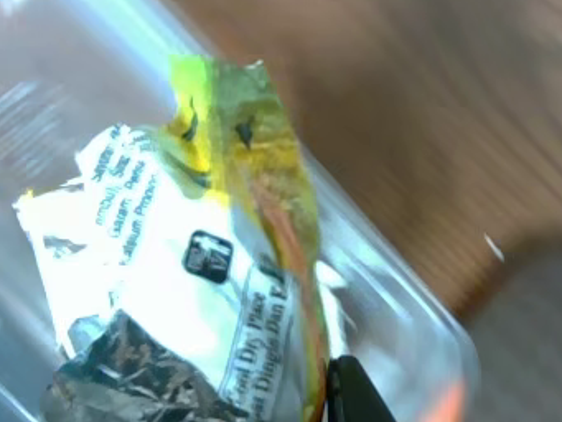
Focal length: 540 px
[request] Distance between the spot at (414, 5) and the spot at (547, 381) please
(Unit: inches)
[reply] 9 inches
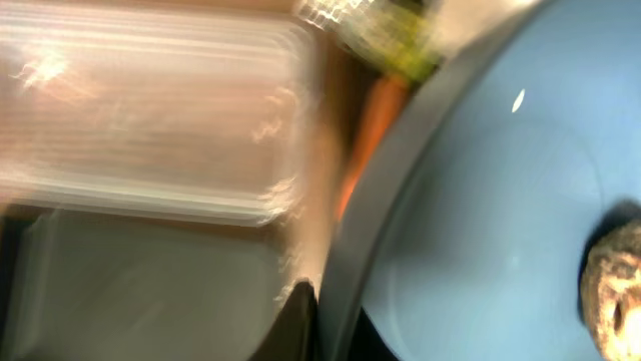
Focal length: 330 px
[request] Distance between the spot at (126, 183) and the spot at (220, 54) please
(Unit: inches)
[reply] 6 inches
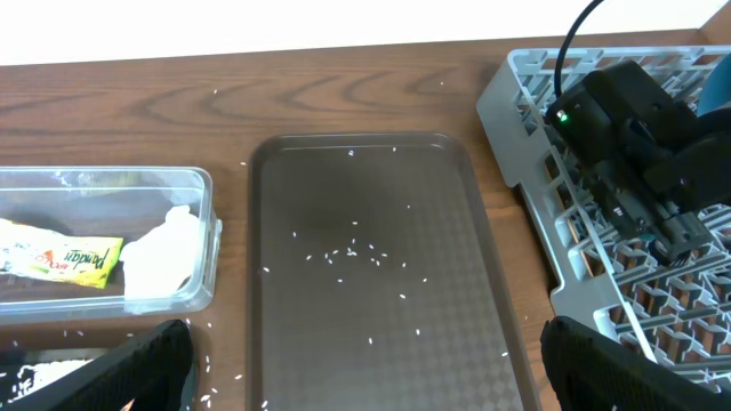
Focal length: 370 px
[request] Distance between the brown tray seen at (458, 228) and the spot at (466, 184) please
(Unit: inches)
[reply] 3 inches
